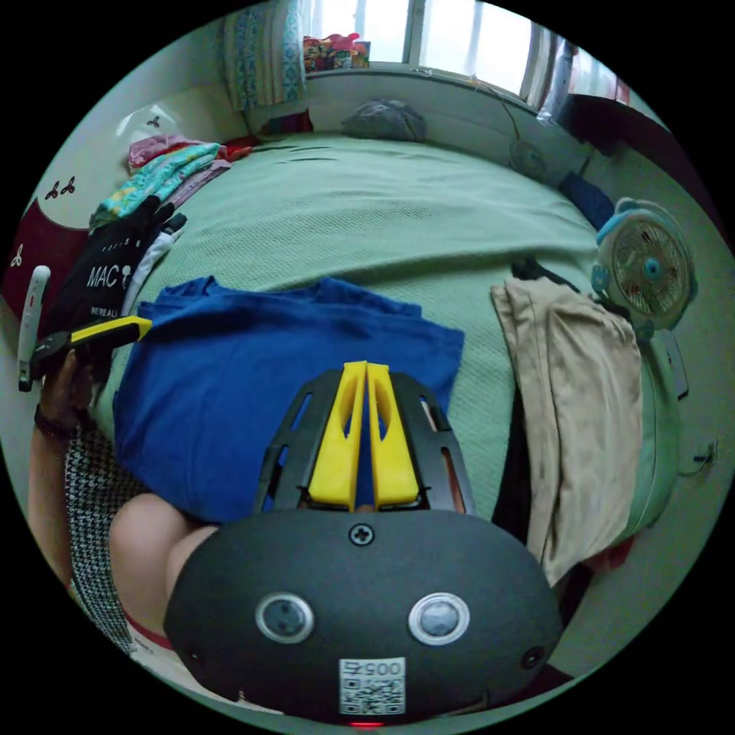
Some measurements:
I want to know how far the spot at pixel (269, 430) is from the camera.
About 186 millimeters
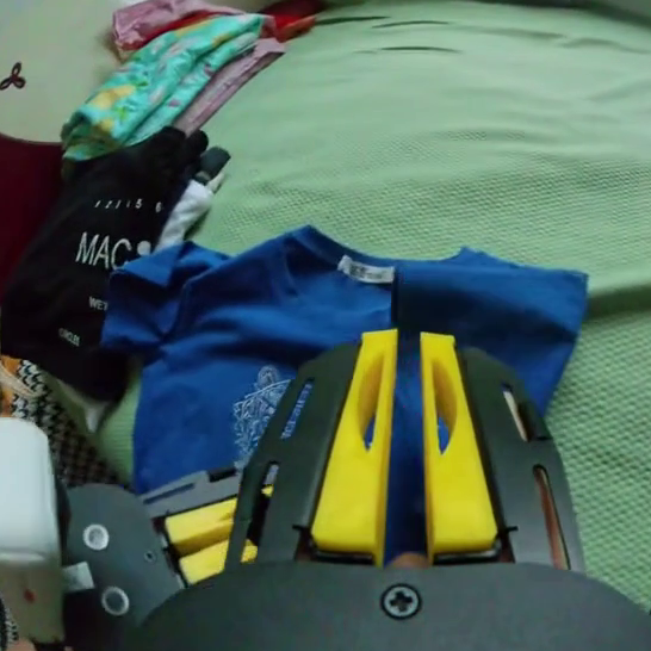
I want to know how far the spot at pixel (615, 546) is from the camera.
About 147 millimeters
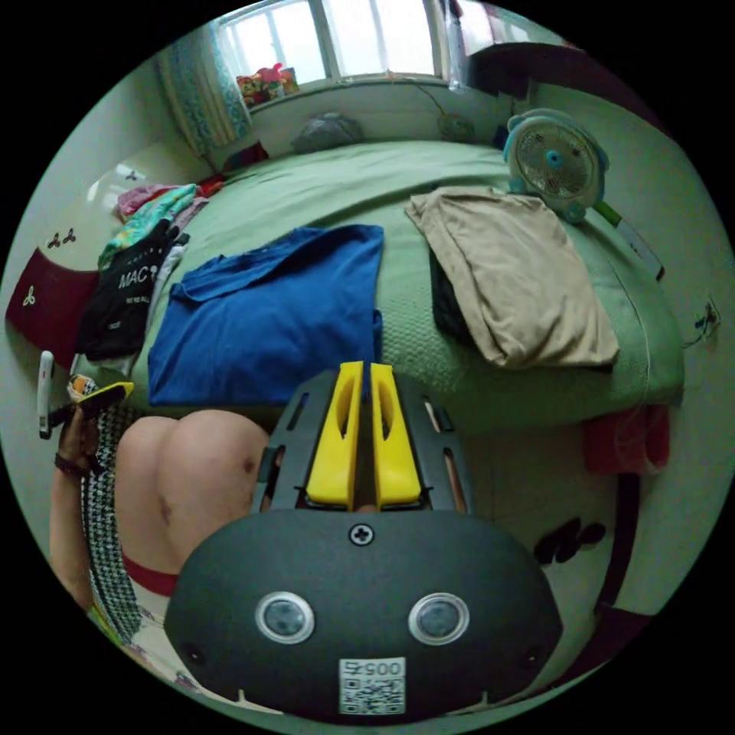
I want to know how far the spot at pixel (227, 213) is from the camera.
About 519 millimeters
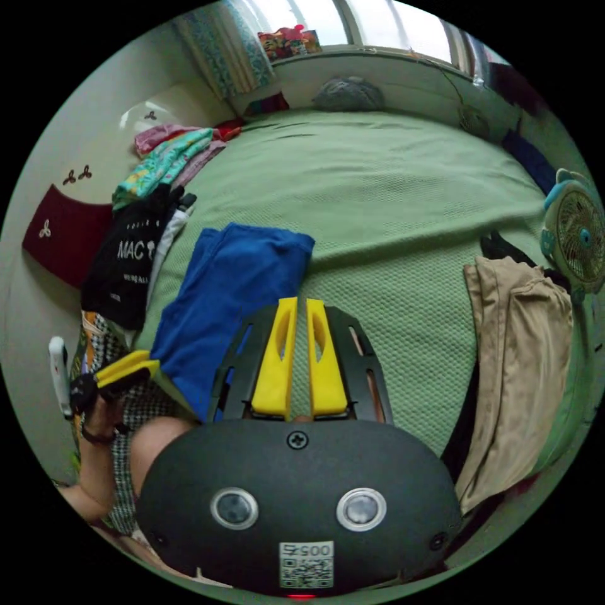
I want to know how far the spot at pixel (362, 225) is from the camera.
About 276 millimeters
